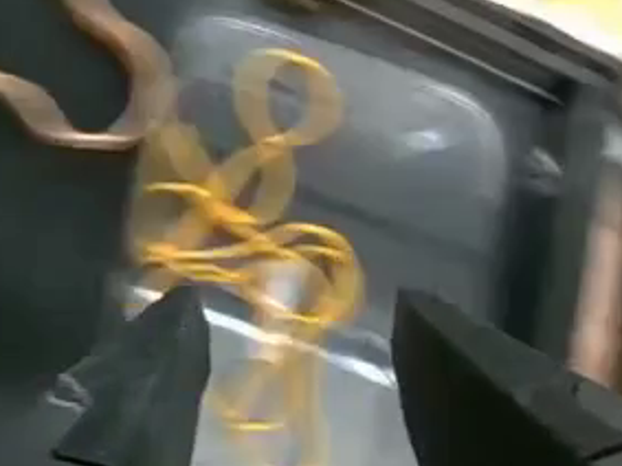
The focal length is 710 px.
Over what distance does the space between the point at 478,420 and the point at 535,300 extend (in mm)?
240

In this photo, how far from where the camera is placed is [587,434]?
0.218 feet

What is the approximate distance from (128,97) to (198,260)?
6.4 centimetres

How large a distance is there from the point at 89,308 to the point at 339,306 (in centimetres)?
9.2

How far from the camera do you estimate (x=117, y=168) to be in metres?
0.251

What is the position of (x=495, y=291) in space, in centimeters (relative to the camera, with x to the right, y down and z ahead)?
(7.5, 2.3, 30.3)

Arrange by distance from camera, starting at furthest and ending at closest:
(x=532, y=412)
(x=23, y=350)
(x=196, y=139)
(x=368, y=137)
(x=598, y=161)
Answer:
(x=598, y=161) → (x=368, y=137) → (x=196, y=139) → (x=23, y=350) → (x=532, y=412)

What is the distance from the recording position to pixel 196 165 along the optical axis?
257 millimetres

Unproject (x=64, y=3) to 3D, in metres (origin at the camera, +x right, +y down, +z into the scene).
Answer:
(-0.089, -0.083, 0.247)

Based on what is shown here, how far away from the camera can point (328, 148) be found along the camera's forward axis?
27.7cm

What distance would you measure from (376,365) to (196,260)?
0.080m

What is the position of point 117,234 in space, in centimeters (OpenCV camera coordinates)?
(-6.9, 0.0, 25.0)

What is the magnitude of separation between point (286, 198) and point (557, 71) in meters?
0.138

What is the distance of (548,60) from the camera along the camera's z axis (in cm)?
31.2

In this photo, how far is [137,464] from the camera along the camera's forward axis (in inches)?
2.49

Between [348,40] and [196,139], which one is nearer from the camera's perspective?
[196,139]

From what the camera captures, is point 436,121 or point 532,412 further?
point 436,121

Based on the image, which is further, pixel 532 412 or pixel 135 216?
pixel 135 216

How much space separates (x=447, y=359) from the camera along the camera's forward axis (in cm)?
8.7

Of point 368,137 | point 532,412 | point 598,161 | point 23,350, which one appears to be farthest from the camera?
point 598,161

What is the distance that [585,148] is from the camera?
317mm

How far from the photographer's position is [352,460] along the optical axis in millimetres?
271

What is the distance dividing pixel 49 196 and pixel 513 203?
0.188 meters
